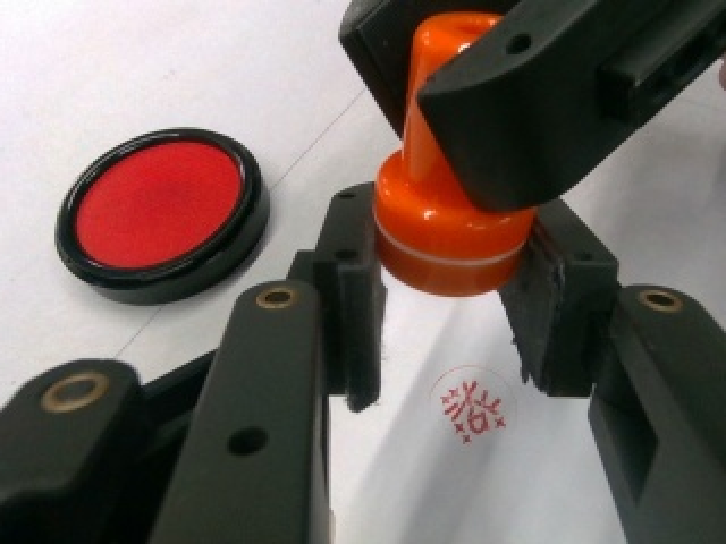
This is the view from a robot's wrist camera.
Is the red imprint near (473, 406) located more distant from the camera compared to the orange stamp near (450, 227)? Yes.
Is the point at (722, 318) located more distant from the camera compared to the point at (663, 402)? Yes.
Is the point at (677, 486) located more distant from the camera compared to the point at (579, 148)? No.
